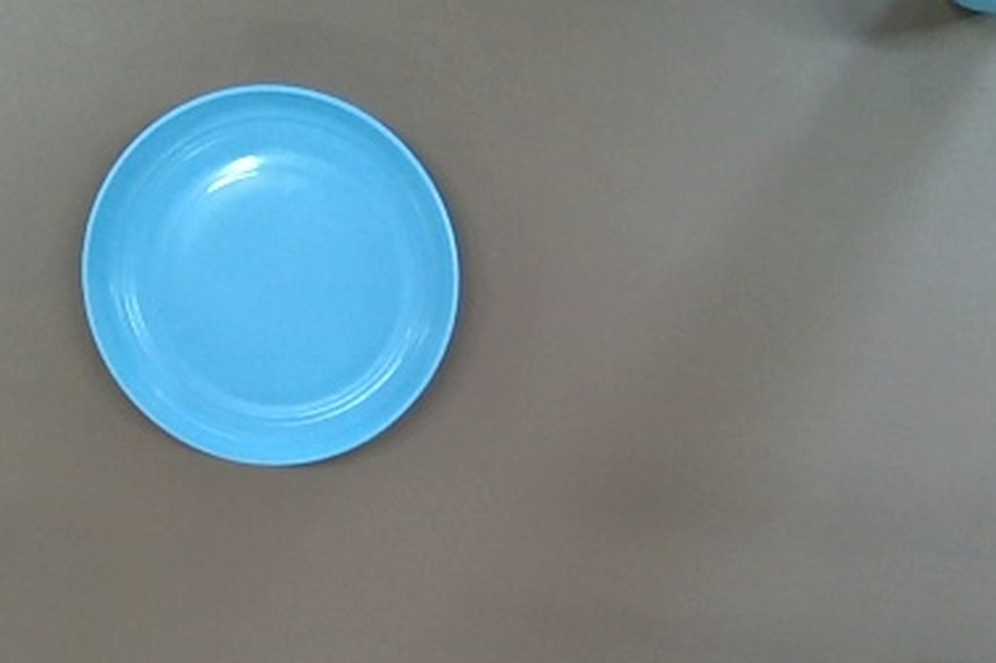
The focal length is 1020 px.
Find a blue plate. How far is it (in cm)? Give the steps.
Position in the image: (269, 243)
Endpoints: (271, 88), (271, 464)
Apparent size = 464 − 88 = 376 px
Physical size ≈ 19.9 cm
Distance from the camera = focal length × physical size ÷ apparent size = 1020 × 19.9 ÷ 376 = 54.0 cm
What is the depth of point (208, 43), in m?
0.530
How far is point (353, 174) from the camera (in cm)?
53.7
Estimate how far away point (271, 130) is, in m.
0.531
